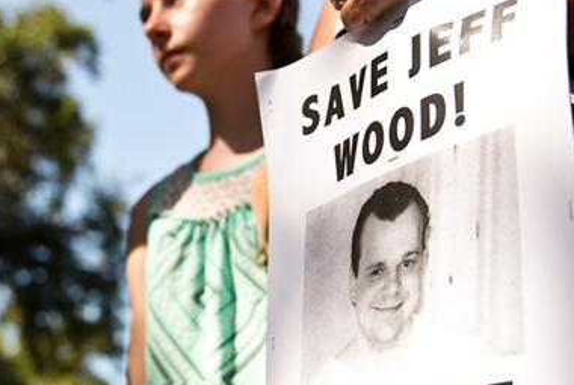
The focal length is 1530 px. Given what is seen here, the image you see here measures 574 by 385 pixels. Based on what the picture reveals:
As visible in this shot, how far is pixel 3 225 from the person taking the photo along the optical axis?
63.5 feet

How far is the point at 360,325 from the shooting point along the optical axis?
4.65 ft

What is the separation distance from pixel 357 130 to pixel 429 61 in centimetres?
11

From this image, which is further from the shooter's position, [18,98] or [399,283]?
[18,98]

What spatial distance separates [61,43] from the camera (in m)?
21.9

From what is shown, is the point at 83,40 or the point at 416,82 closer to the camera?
the point at 416,82

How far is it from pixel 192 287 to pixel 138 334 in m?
0.20

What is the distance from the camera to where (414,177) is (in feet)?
4.60

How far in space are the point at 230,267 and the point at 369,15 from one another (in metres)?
1.17

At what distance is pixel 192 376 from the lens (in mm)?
2560

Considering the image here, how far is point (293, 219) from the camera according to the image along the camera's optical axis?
5.12ft

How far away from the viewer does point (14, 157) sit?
1987 cm

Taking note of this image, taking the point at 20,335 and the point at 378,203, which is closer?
the point at 378,203

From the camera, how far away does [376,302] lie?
4.62 feet

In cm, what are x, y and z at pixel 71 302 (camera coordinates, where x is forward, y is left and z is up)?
(1945, 275, -141)

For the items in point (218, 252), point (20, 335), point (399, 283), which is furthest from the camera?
point (20, 335)

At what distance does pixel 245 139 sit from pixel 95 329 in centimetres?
1688

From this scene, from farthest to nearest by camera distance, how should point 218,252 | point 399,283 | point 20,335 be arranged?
1. point 20,335
2. point 218,252
3. point 399,283

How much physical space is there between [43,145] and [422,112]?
62.7 feet

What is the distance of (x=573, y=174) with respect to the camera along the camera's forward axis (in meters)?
1.26

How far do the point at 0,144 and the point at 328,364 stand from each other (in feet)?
61.3

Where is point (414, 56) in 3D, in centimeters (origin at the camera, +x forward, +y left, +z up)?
(145, -12, 13)

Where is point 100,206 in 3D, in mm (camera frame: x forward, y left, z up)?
(21064, 2571, -183)
